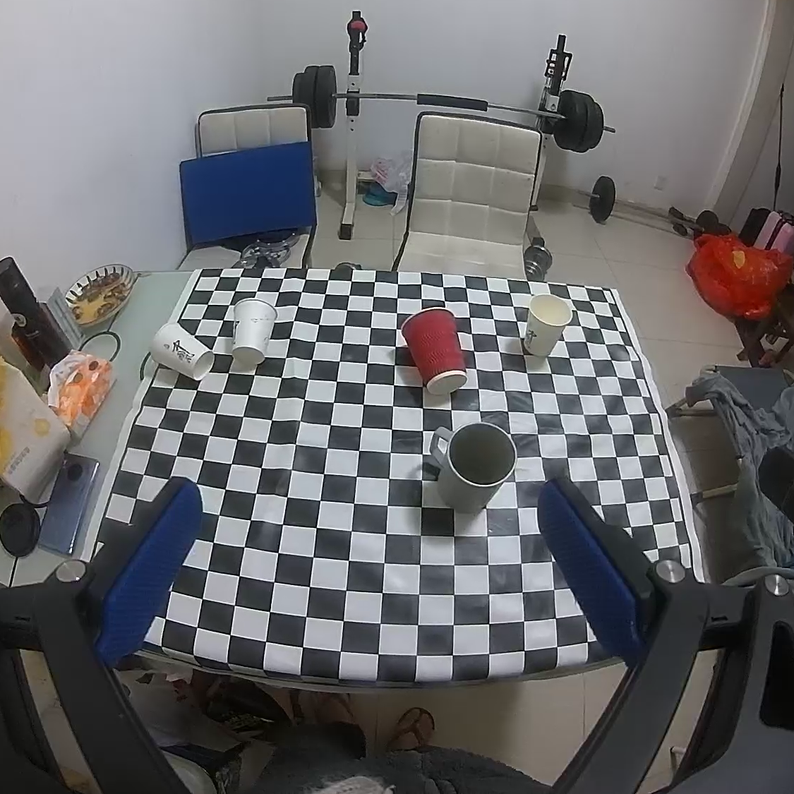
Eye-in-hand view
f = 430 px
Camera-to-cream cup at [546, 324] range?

roughly 62.2 centimeters

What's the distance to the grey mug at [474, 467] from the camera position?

roughly 51.7 centimeters

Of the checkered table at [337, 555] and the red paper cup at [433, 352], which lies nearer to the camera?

the checkered table

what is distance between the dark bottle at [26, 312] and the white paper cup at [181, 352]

roughly 27.0 centimeters

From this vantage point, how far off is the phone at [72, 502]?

roughly 49.5 centimeters

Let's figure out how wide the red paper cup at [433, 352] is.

roughly 7.5 centimeters

